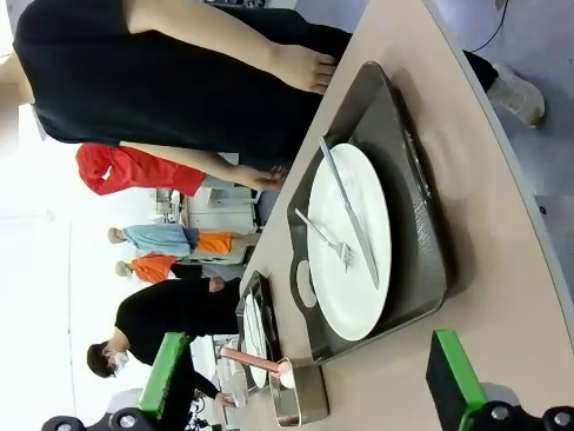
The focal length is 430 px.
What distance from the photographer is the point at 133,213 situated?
471.8 centimetres

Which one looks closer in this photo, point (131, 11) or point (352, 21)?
point (131, 11)

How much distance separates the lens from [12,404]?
11.033 ft

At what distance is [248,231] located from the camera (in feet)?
16.21

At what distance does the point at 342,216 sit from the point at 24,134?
5074 millimetres

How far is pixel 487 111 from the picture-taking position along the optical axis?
1.085 feet

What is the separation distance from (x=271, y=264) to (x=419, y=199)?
62.3 centimetres

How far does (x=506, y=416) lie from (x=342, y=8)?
2.92 m

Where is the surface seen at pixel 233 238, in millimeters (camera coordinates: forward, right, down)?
(4768, -602, 254)

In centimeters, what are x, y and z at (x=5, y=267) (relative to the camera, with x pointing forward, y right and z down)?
(390.0, -305.9, 53.1)

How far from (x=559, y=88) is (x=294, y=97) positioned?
2.941 feet

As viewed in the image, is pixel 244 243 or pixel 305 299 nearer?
pixel 305 299

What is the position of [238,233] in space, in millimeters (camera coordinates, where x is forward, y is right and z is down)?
(4825, -555, 204)

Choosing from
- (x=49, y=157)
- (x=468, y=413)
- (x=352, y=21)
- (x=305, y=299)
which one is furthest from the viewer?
(x=49, y=157)

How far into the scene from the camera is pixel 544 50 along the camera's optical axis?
1.14m

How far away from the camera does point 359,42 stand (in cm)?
54.3

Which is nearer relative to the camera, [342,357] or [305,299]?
[342,357]

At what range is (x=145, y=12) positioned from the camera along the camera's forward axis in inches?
24.42

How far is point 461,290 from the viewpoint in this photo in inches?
14.28

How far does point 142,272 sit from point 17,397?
193.6cm

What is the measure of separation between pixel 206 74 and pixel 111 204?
4354 mm

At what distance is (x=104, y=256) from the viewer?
4393 millimetres

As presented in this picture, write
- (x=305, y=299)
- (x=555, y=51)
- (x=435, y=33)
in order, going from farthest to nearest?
1. (x=555, y=51)
2. (x=305, y=299)
3. (x=435, y=33)
